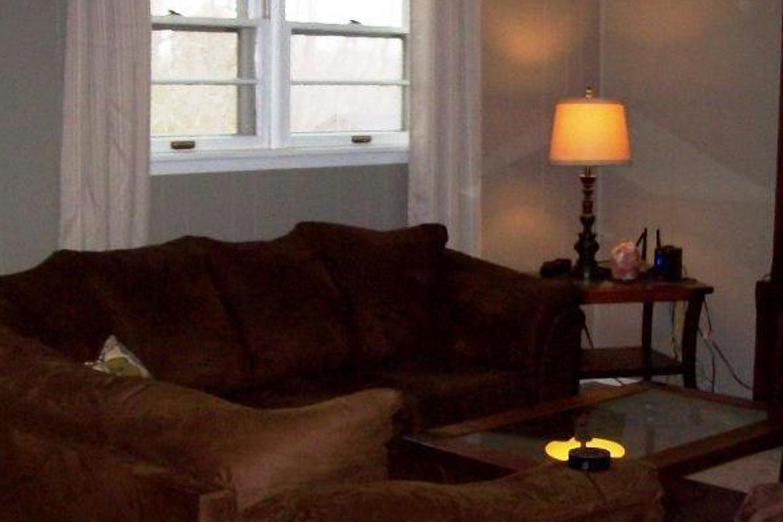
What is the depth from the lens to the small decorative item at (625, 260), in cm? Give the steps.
Edges: (625, 240), (625, 280)
Actual size across the line of sight ≈ 17.9 cm
Size in pixels = 280 - 240 = 40 px
Focal length ≈ 1420 px
Distance = focal length · actual size / size in pixels = 1420 · 17.9 / 40 = 635.4 cm
